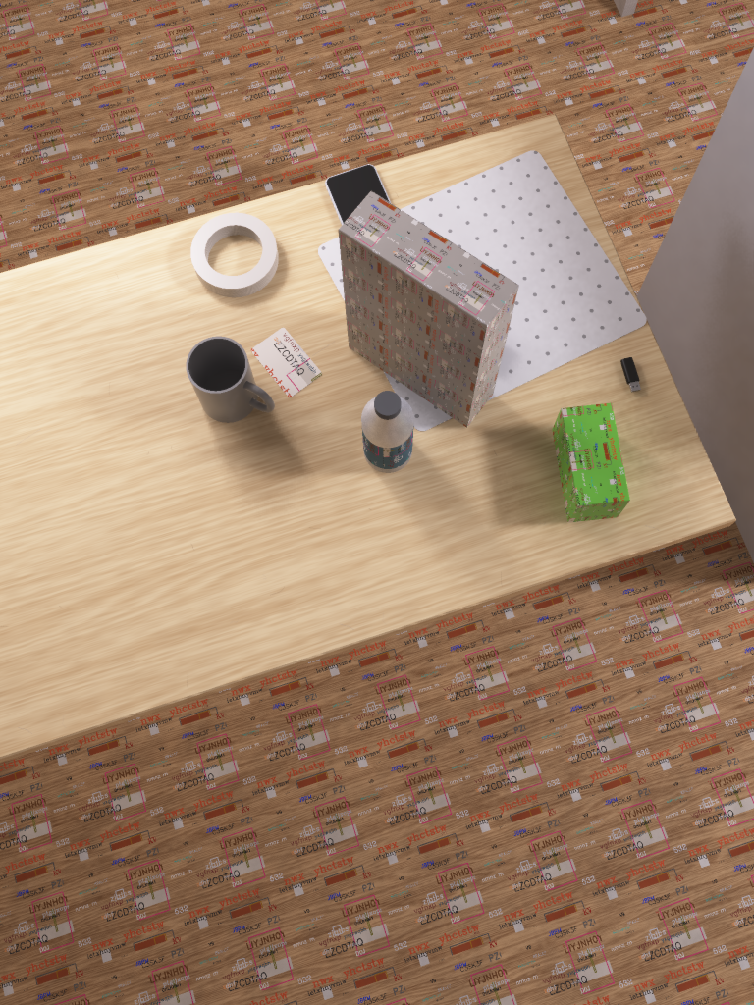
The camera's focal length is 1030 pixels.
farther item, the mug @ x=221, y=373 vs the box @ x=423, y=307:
the mug
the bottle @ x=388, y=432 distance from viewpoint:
3.8ft
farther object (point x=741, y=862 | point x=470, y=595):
point x=741, y=862
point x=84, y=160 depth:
7.5ft
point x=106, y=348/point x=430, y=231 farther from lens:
point x=106, y=348
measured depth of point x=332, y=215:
4.6ft
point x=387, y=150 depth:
7.5ft
